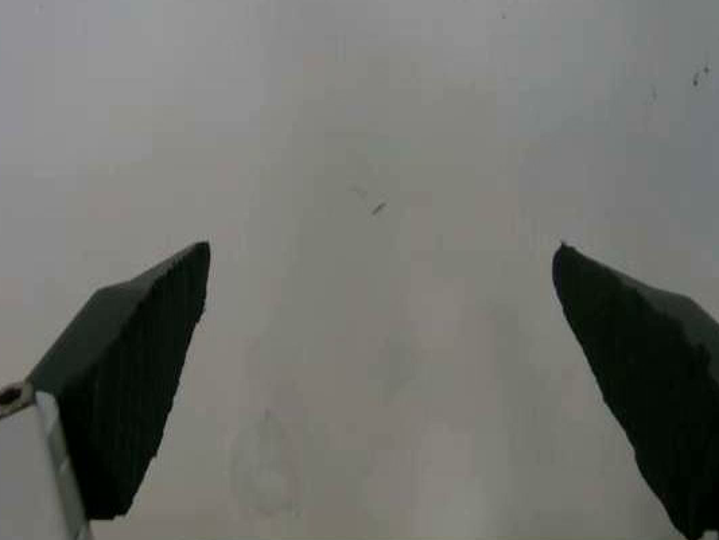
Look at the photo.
**How far is point (x=65, y=12) from me, looking through this camera?**
11.8 inches

**Determine whether point (x=625, y=189) or point (x=407, y=27) is closer to the camera.**
Point (x=407, y=27)

**Looking at this photo, what's the depth of point (x=443, y=393)?**
15.9 inches

**what depth is point (x=151, y=53) at**
12.4 inches

**I want to know how far point (x=203, y=485) is from the camera.**
15.4 inches

